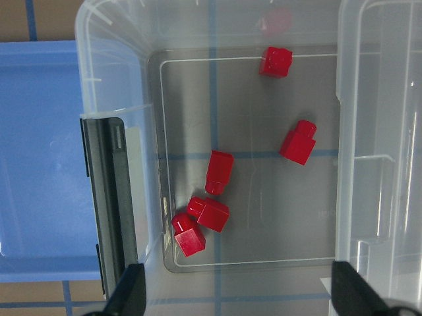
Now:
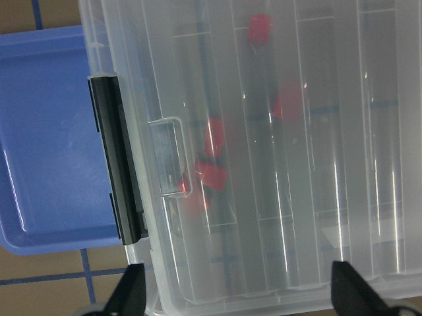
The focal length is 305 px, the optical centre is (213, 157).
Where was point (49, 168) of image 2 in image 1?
[34, 191]
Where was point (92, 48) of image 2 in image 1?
[87, 84]
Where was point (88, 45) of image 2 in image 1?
[83, 81]
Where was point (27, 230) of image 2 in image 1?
[5, 255]
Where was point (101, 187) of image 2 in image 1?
[89, 215]
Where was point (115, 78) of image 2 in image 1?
[111, 118]
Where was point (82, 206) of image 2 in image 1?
[67, 233]
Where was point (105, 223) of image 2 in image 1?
[91, 253]
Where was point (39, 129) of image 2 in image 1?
[25, 148]
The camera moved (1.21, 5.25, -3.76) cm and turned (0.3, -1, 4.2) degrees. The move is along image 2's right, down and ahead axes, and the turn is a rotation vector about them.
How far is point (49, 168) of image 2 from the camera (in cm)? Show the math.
Same point in image 1: (34, 191)
Lens distortion: small
Without the rotation = (34, 191) rotated by (-0.3, 1, -4.2) degrees = (44, 205)
Disparity in y = 205 − 168 = 37 px
Pixels from centre = 205 − 157 = 48 px
Depth = (focal length × move down − pixels from centre × move ahead) ÷ disparity = (305 × 5.25 − 48 × (-3.76)) ÷ 37 = (1601.25 − (-180.48)) ÷ 37 = 1781.73 ÷ 37 = 48.2 cm
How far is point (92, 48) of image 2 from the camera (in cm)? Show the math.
Same point in image 1: (87, 84)
Lens distortion: small
Without the rotation = (87, 84) rotated by (-0.3, 1, -4.2) degrees = (88, 95)
Disparity in y = 95 − 48 = 47 px
Pixels from centre = 95 − 157 = -62 px
Depth = (focal length × move down − pixels from centre × move ahead) ÷ disparity = (305 × 5.25 − (-62) × (-3.76)) ÷ 47 = (1601.25 − 233.12) ÷ 47 = 1368.13 ÷ 47 = 29.1 cm
